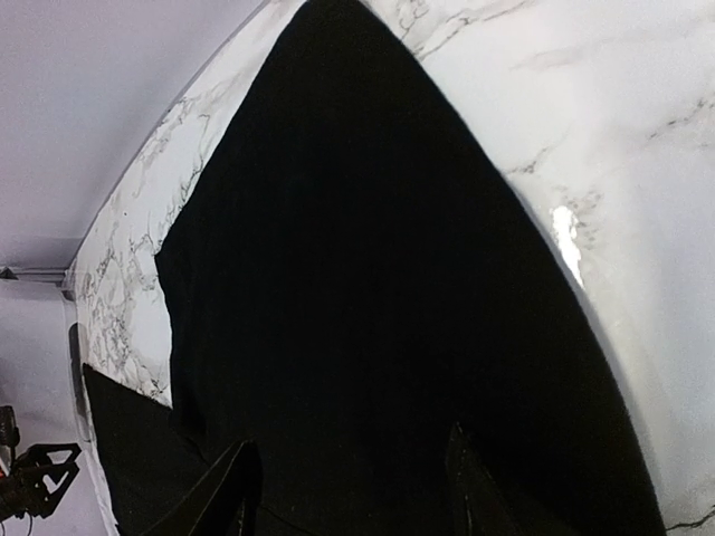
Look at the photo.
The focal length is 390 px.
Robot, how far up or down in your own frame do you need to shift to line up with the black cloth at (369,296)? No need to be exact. 3 cm up
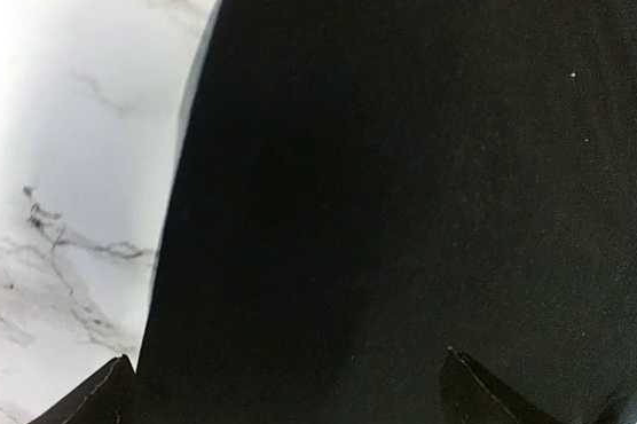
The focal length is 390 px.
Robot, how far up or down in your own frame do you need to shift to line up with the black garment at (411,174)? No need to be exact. 3 cm up
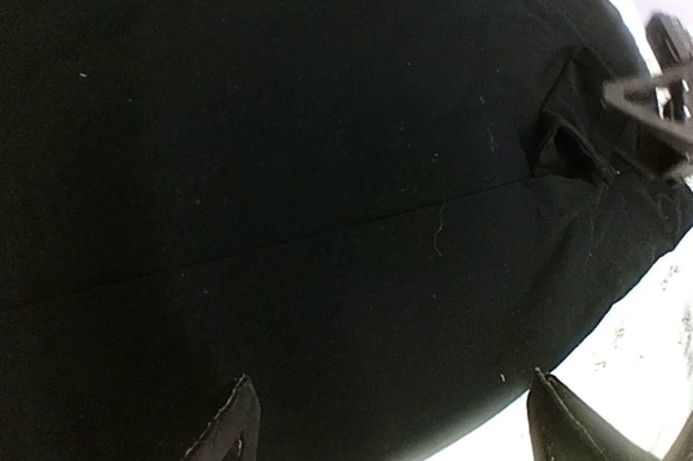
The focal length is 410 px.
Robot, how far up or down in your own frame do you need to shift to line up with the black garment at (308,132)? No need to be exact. 3 cm up
